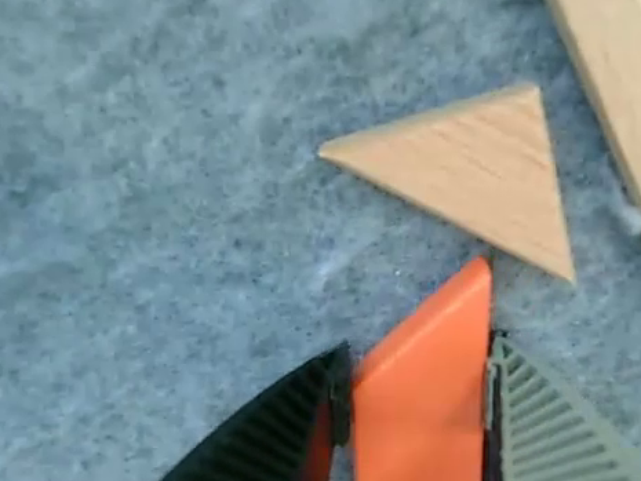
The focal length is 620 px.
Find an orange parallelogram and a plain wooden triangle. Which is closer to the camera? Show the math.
Orange parallelogram: at (419, 381), depth ≈ 11.3 cm
Plain wooden triangle: at (472, 161), depth ≈ 9.3 cm
Depths: 9.3 < 11.3
Closer: plain wooden triangle
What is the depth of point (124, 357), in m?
0.12
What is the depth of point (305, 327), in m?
0.12
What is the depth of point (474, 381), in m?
0.11
